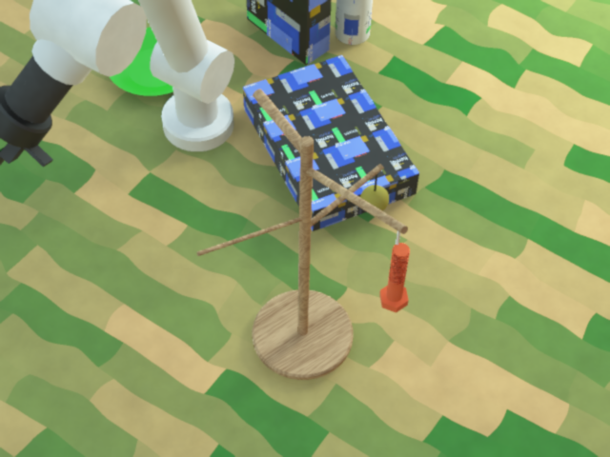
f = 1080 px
What distance is there between the bolt at (396, 288) and pixel (147, 334)?
1. 82 cm 2. 35 cm 3. 54 cm
Answer: 3.
Give the depth of the ball at (376, 196) relative to the camera.
1. 147 cm 2. 271 cm
Answer: 1.
please estimate depth for the box at (336, 133)
1. 308 cm 2. 107 cm 3. 522 cm 4. 182 cm
Answer: 4.
Give me the difference in range between pixel (335, 22) and the bolt at (396, 288), the first being farther.
1. 122 cm 2. 75 cm
Answer: 2.
Estimate the camera's range to pixel (382, 283).
1. 308 cm 2. 555 cm 3. 171 cm 4. 999 cm
Answer: 3.
